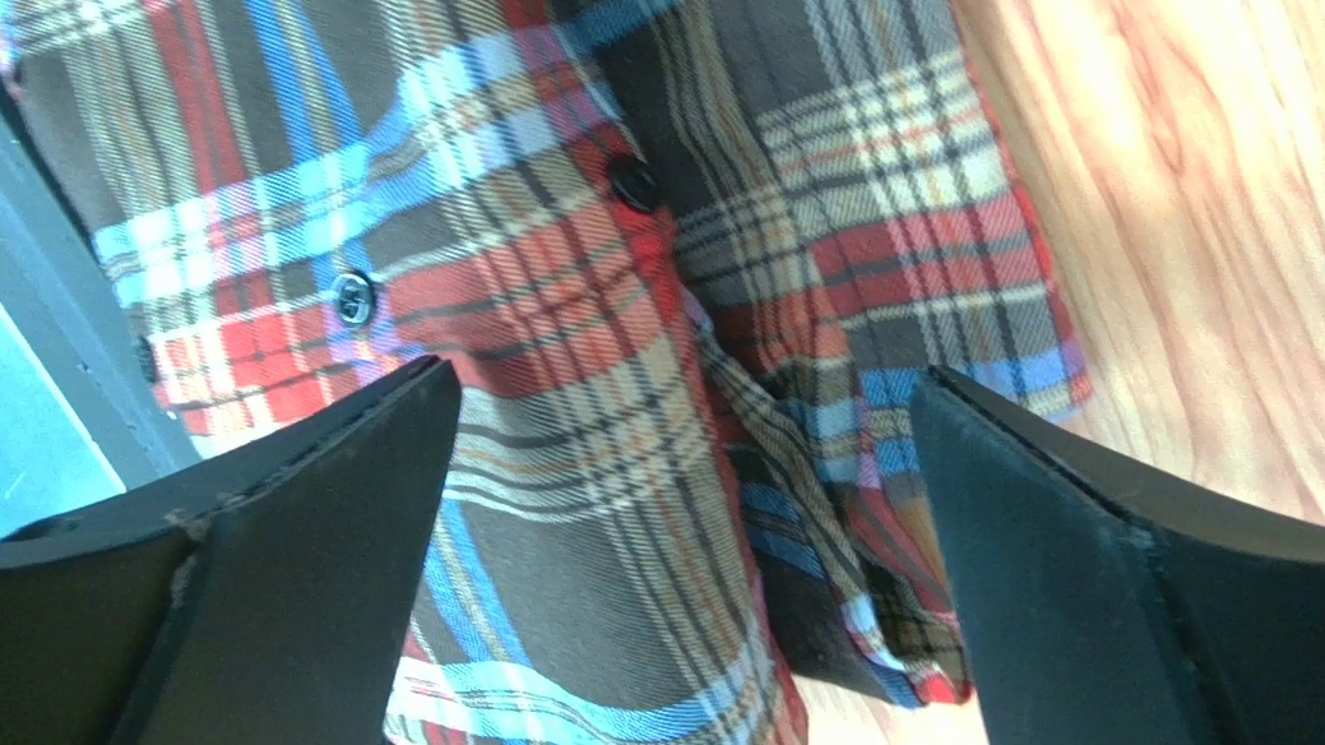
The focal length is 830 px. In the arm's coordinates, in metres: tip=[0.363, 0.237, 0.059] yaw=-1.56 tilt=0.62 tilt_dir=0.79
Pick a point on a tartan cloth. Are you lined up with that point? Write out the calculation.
Tartan cloth: pixel (351, 31)
Spot straight below the gripper: (680, 380)
Gap right in the image ≈ -0.061 m
Gap up in the image ≈ 0.060 m
Image right, in the arm's axes = (cos(yaw), sin(yaw)) = (cos(-1.56), sin(-1.56)) = (0.011, -1.000)
Image up, in the arm's axes = (-sin(yaw), cos(yaw)) = (1.000, 0.011)
Move = gap right × image right + gap up × image up = -0.061 × (0.011, -1.000) + 0.060 × (1.000, 0.011) = (0.059, 0.062) m
Goal = tip + move = (0.363, 0.237) + (0.059, 0.062) = (0.422, 0.299) m
Length of the move = √(0.059² + 0.062²) = 0.086 m
Lined up (within 0.02 m)? 0.086 ≥ 0.02, so no
